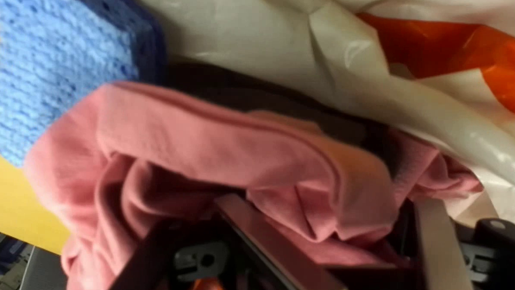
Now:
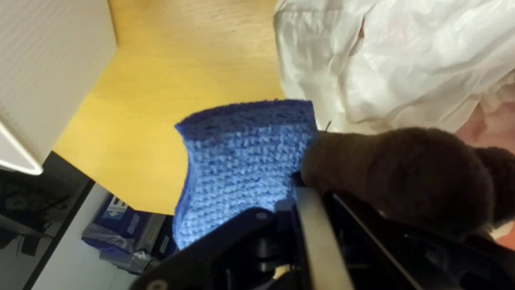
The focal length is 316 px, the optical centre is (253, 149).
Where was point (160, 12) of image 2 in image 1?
out of view
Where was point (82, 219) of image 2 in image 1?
out of view
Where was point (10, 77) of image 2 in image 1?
out of view
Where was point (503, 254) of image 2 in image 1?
on the gripper
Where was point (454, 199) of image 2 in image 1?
moved
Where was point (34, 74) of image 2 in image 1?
out of view
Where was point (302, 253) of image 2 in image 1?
on the gripper
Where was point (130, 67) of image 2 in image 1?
out of view
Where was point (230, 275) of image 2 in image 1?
on the gripper
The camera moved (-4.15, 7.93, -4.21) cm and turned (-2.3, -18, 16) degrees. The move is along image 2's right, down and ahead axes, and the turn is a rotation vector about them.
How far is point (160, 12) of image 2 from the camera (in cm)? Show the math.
Same point in image 1: out of view, so can't triangulate
Estimated depth ≈ 29.0 cm
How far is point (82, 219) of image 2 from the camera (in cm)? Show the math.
Same point in image 1: out of view, so can't triangulate
Estimated depth ≈ 277.5 cm
